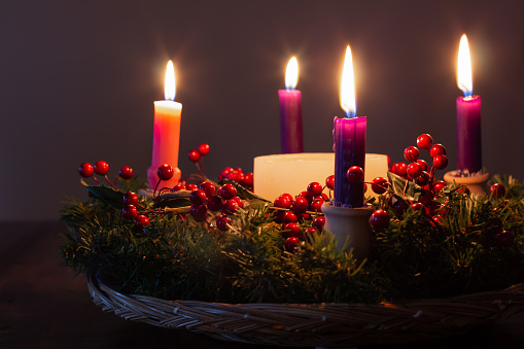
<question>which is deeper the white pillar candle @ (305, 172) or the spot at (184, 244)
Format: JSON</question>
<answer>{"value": "white pillar candle @ (305, 172)"}</answer>
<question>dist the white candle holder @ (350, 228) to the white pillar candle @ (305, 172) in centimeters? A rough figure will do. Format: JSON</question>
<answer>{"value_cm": 13}</answer>
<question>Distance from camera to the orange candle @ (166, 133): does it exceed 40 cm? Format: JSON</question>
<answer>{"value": true}</answer>
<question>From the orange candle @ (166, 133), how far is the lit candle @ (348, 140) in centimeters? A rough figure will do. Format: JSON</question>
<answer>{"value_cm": 22}</answer>
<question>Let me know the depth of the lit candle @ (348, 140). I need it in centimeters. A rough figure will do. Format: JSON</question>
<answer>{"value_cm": 53}</answer>
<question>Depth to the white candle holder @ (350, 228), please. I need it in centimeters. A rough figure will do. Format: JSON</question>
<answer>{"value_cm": 52}</answer>
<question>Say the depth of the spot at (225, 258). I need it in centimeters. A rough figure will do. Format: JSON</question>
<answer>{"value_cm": 54}</answer>
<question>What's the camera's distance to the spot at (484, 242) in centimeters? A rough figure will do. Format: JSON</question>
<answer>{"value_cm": 54}</answer>
